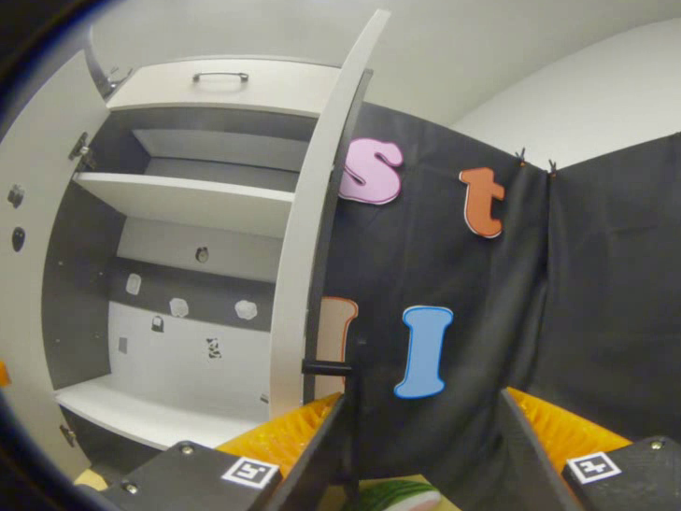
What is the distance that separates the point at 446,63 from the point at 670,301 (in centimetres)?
214.9

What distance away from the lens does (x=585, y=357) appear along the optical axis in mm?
592

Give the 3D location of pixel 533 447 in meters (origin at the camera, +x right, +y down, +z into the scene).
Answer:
(0.062, 0.077, 0.067)

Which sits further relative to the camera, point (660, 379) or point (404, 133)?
point (404, 133)

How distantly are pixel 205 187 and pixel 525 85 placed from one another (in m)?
2.211

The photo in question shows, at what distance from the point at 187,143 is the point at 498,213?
93.3 cm

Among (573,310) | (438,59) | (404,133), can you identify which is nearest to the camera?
(573,310)

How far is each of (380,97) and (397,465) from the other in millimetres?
2717

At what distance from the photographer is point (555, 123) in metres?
1.145

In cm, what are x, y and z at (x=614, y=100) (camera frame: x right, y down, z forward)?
(119.6, -90.1, 77.5)

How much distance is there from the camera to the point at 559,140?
1.089 metres

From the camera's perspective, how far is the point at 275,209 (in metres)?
0.432

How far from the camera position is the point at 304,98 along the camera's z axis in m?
0.437

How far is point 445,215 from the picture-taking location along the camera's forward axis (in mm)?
834

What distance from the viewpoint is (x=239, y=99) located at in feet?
1.365

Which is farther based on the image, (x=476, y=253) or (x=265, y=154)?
(x=476, y=253)

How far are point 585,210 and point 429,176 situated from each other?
22.54 inches

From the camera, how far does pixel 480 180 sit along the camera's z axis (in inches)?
35.01

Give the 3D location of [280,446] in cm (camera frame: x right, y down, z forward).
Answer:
(-3.0, 8.2, 9.4)

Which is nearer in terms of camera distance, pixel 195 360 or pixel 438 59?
pixel 195 360

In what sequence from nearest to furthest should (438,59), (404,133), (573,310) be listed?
(573,310)
(404,133)
(438,59)

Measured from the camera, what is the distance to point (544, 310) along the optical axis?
0.795 metres

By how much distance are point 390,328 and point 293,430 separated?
66.1 cm
